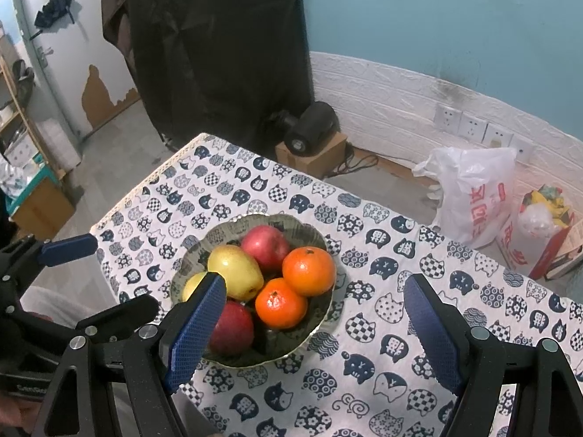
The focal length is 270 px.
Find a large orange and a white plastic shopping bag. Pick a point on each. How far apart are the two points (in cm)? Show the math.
Large orange: at (308, 267), depth ≈ 30.0 cm
White plastic shopping bag: at (474, 179), depth ≈ 65.1 cm
Gap across the image ≈ 46.8 cm
Depth gap = 65.1 - 30.0 = 35.1 cm
Straight-line distance = sqrt(gap across the image^2 + depth gap^2) = sqrt(46.8^2 + 35.1^2) = 58.5 cm
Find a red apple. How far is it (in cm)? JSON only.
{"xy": [233, 336], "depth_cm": 28.6}
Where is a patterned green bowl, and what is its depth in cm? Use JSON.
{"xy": [272, 346], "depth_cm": 32.4}
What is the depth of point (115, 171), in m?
1.341
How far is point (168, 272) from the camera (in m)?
0.421
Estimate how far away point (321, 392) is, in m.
0.265
